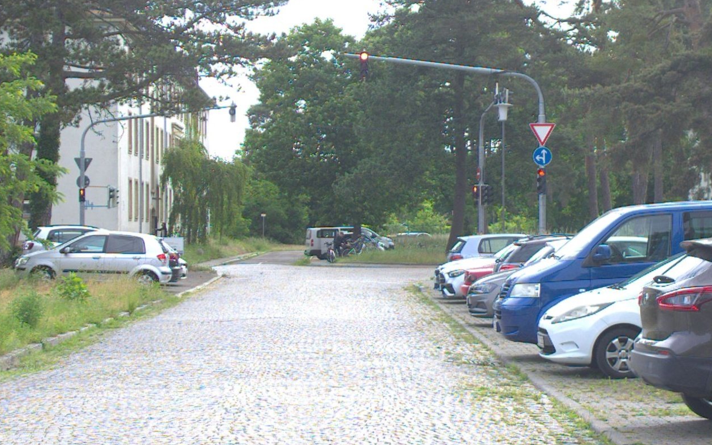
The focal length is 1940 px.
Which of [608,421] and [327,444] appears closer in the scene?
[327,444]

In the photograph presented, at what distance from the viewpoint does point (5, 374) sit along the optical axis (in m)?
21.9

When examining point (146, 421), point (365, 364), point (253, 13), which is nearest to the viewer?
point (146, 421)

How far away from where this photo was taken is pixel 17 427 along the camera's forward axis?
15308 millimetres

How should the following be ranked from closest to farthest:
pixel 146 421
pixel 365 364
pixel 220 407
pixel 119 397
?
pixel 146 421, pixel 220 407, pixel 119 397, pixel 365 364

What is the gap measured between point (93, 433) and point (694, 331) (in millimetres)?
4669

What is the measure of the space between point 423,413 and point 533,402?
2509 millimetres

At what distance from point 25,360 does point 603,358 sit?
6933 millimetres

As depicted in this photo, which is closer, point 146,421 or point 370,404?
point 146,421

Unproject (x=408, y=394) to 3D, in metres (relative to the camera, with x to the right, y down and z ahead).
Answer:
(0.49, 1.62, 18.29)

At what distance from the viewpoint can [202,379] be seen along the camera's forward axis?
20089mm

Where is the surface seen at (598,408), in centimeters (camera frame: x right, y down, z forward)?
(220, 168, 1758)

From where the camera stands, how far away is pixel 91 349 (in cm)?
2613

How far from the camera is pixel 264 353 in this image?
24.0m

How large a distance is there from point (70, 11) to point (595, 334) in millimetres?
45182

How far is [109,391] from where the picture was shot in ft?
62.0

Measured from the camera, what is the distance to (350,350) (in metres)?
24.9

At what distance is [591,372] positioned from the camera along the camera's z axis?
22220 mm

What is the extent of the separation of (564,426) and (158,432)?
3.72m

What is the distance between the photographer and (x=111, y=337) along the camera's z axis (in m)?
28.7

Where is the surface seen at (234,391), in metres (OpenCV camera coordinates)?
(-1.16, 1.60, 18.48)

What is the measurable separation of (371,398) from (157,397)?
6.50 ft

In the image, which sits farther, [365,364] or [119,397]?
[365,364]
